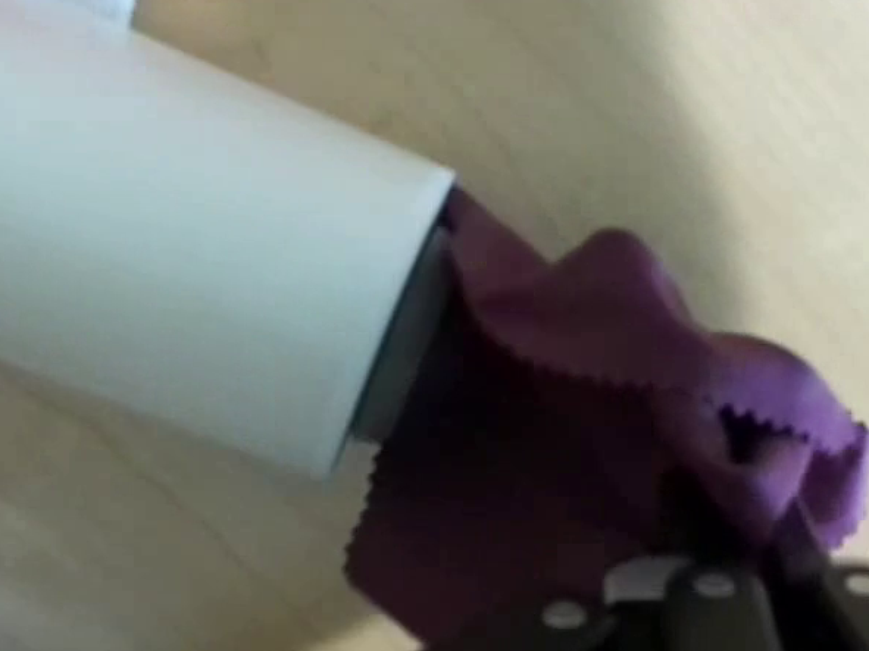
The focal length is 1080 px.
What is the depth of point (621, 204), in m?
0.232
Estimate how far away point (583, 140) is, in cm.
22.7
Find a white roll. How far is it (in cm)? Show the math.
Location: (93, 203)
Endpoints: (22, 370), (160, 43)
Span in pixels = sqrt((160 - 22)^2 + (370 - 43)^2) = 355 px
Physical span: about 6.2 cm
Distance = focal length * physical span / span in pixels = 1080 * 6.2 / 355 = 18.9 cm
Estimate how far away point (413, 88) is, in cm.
22.4
